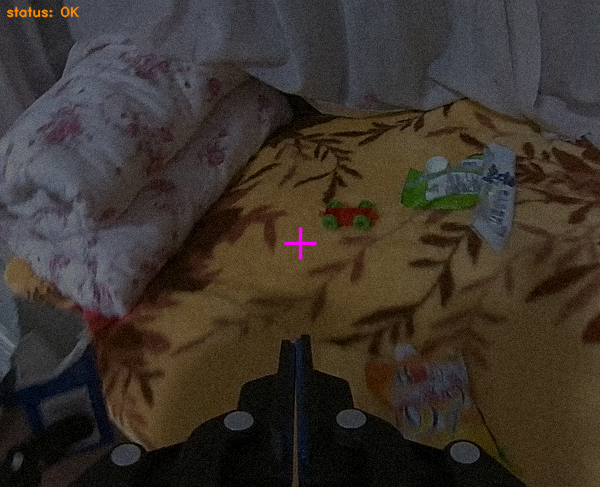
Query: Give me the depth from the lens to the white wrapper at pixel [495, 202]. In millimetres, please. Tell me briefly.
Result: Roughly 352 mm.
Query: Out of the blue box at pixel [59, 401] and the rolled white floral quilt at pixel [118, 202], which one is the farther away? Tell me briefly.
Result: It's the rolled white floral quilt.
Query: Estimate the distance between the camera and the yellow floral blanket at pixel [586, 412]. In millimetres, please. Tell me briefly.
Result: It's about 198 mm away.
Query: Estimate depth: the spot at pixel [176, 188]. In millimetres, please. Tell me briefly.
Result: 521 mm or so.
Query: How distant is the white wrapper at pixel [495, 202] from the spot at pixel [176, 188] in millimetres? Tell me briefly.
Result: Around 438 mm, point to point.
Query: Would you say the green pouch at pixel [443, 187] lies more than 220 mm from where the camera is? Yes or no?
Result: yes
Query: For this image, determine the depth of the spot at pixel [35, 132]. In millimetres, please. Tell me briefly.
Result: I'd estimate 382 mm.
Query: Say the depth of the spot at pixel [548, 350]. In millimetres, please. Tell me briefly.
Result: It's 258 mm away.
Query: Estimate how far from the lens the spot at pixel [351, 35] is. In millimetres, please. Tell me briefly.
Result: The camera is 508 mm from the spot at pixel [351, 35].
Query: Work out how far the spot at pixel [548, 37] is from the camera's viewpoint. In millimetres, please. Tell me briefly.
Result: 345 mm, roughly.
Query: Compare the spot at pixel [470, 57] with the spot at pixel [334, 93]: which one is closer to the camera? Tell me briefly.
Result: It looks like the spot at pixel [470, 57] is nearer.
